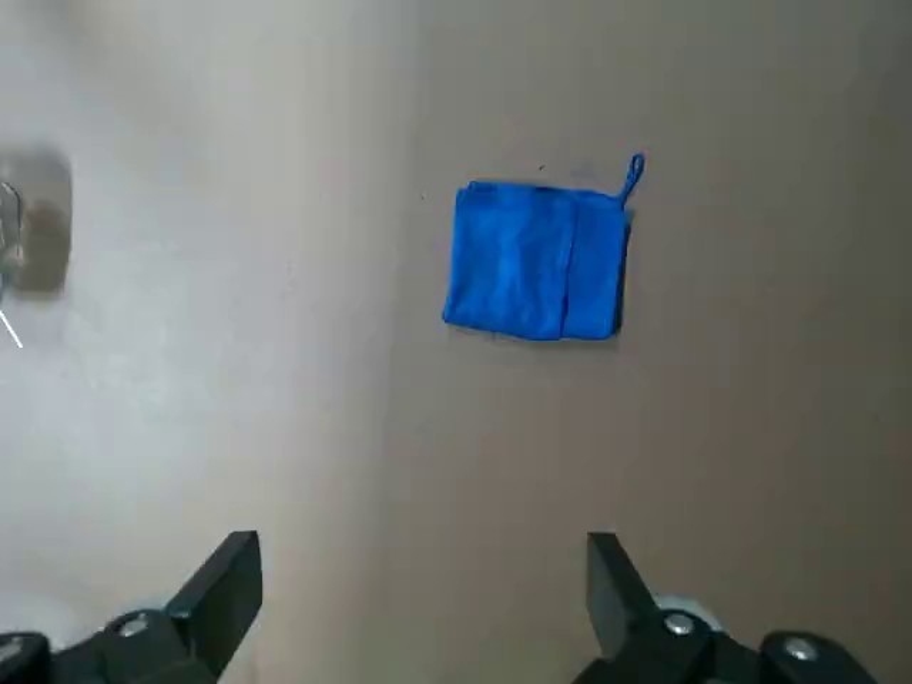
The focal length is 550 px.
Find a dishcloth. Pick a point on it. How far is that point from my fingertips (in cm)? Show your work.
Where the fingertips would meet: at (427, 537), depth ≈ 15.6 cm
Dishcloth: at (537, 260), depth ≈ 55.5 cm
Forward = object depth − fingertip depth = 55.5 − 15.6 = 39.9 cm
Right of the fingertips ≈ 8.9 cm
Down from the fingertips ≈ -13.9 cm
Straight-line distance = √(forward² + right² + down²) = √(39.9² + 8.9² + (-13.9)²) = 43.2 cm
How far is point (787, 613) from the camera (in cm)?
61.3
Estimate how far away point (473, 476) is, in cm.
59.8
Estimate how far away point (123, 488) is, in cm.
60.9
